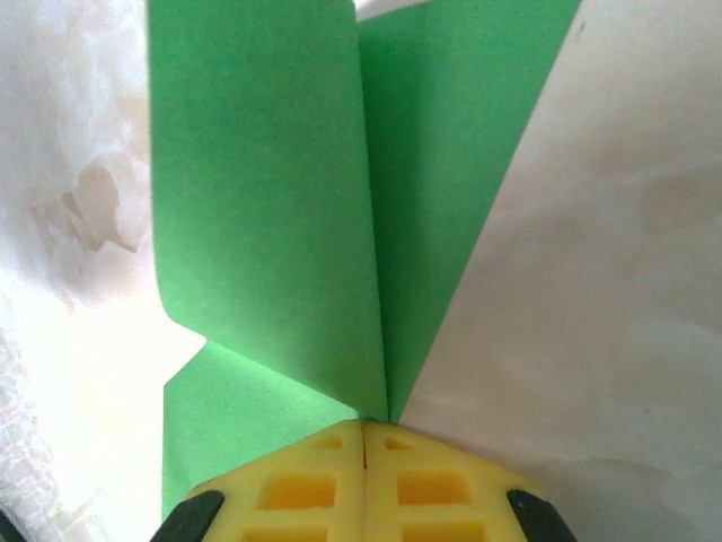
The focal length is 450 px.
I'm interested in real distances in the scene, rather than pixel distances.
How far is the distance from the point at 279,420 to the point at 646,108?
0.097 m

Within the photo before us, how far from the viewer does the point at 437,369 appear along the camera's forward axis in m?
0.078

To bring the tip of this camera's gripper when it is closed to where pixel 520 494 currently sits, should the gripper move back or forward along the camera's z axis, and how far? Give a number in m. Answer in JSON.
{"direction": "back", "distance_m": 0.031}

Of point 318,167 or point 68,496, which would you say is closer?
point 318,167

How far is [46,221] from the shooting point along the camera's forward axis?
16.7 cm

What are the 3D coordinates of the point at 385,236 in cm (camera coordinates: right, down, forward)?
(0.4, -0.7, 7.7)

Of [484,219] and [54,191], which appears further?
[54,191]

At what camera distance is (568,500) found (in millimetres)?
70

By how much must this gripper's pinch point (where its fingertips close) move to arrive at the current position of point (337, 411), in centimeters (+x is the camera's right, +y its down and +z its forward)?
(-0.6, -0.6, 0.3)

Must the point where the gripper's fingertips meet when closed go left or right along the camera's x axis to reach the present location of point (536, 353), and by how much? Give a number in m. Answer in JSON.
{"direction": "right", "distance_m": 0.026}

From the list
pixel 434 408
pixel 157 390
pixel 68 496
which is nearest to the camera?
pixel 434 408

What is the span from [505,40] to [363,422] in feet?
0.228

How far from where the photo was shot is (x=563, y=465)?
0.225 ft

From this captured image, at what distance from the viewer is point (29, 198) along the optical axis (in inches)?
6.74

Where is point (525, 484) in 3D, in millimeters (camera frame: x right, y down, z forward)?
(25, 32, 67)

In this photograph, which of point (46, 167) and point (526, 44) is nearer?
point (526, 44)

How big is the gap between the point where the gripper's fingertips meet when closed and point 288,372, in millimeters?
23

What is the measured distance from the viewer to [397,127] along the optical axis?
71 mm

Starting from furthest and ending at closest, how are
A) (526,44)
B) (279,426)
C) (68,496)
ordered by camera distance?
(68,496), (279,426), (526,44)

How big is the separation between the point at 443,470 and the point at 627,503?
0.027 m

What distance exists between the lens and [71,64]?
125mm

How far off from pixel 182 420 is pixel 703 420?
0.136 m

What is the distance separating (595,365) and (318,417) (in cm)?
6.1

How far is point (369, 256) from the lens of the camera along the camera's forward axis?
8.2cm

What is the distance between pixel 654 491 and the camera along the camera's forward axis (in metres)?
0.062

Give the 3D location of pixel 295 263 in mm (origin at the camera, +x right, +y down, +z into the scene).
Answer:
(-14, -3, 93)
